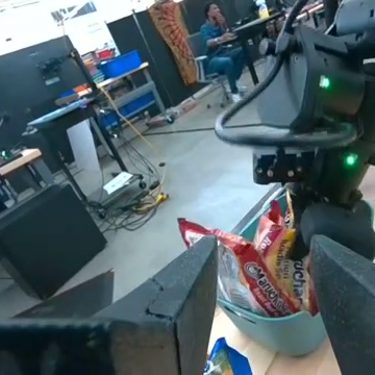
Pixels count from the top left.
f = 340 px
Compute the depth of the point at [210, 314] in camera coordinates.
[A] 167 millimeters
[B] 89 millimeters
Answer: B
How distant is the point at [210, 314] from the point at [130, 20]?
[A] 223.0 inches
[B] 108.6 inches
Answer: A
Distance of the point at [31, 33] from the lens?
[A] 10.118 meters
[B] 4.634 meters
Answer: B
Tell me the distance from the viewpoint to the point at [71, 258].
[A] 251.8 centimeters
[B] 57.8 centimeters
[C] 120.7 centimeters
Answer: A
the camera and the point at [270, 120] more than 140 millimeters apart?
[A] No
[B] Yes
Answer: B
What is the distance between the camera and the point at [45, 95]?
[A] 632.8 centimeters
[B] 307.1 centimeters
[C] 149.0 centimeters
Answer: B
